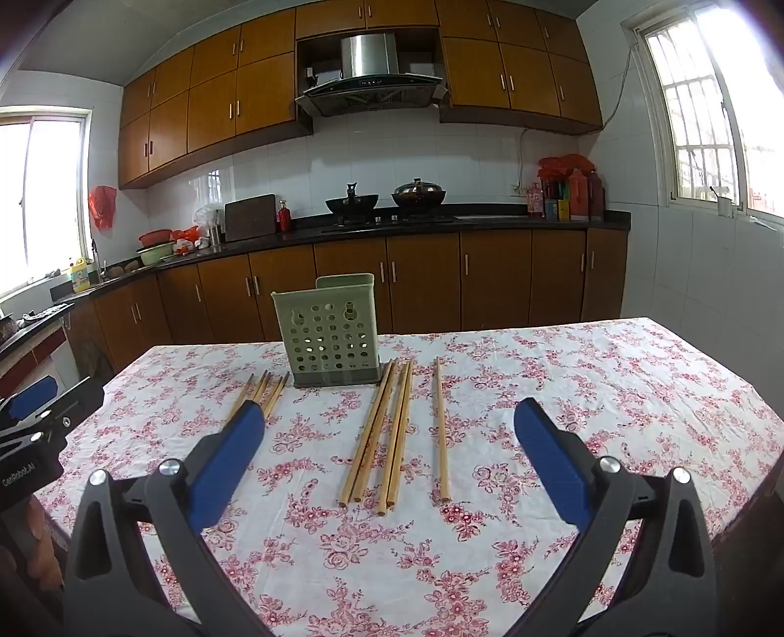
- Checking: how far is the round wooden chopstick near (377, 401) from the pink floral cloth near (461, 567), in cm?
- They're about 22.6 centimeters apart.
- is the pale perforated utensil holder thinner than 6 centimeters across
Yes or no?
- no
- Camera-to-pale perforated utensil holder range, in cm?
- About 37.2 centimeters.
